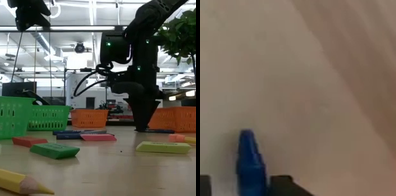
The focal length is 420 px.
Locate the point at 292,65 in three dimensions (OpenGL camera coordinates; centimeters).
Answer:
(-0.2, 0.8, -11.1)

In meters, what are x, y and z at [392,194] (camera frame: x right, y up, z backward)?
(0.026, -0.028, -0.126)

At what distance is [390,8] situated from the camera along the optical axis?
4.51 inches

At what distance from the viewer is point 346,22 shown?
11.2cm

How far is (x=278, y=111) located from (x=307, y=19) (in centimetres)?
2.5

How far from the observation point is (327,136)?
0.117 metres

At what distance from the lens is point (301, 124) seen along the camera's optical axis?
0.115 metres

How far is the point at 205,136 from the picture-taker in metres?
0.109

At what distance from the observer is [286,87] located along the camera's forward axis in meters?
0.112

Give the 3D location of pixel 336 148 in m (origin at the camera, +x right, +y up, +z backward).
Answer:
(0.010, -0.014, -0.119)

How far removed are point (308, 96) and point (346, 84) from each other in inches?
0.42

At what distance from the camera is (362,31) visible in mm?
114

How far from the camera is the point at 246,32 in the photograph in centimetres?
10.7

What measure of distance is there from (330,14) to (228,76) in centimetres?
3.0

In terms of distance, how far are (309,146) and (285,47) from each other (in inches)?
1.10

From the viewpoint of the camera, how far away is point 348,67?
11.5 centimetres
